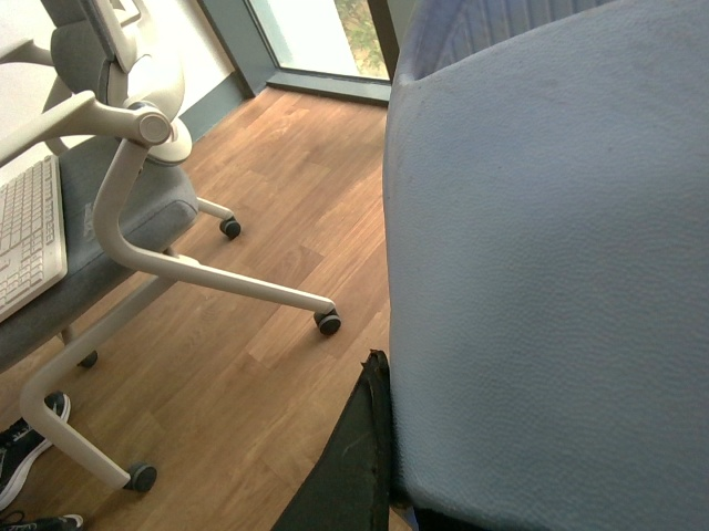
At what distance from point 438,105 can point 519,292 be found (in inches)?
1.41

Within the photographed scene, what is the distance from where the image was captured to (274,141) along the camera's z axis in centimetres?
143.1

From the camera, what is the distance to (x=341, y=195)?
3.731ft

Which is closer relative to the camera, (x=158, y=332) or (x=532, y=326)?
(x=532, y=326)

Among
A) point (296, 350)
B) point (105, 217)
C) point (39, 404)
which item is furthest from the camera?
point (296, 350)

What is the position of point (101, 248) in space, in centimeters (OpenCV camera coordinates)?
(-34.5, -3.2, 59.9)

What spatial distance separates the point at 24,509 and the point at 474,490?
1.183 meters

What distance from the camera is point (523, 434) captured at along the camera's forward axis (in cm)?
6.3

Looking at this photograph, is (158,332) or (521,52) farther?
(158,332)

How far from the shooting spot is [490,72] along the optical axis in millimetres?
73

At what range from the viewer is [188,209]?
2.100 ft

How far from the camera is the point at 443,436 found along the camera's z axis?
0.226 ft

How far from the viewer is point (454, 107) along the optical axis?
7.5 cm

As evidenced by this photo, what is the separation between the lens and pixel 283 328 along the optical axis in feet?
3.104

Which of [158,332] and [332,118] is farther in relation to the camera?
[332,118]

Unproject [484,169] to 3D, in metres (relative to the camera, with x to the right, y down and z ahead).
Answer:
(0.020, -0.016, 0.069)

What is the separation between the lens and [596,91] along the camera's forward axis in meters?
0.063

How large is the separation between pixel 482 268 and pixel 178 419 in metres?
0.960

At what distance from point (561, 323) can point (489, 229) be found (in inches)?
0.68

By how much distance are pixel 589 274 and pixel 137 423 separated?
1.046 metres

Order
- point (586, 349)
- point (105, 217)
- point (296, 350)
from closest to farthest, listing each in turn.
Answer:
point (586, 349)
point (105, 217)
point (296, 350)

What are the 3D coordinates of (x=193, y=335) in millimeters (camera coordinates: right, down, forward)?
(-374, 149, 1026)

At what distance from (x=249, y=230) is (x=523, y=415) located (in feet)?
3.841
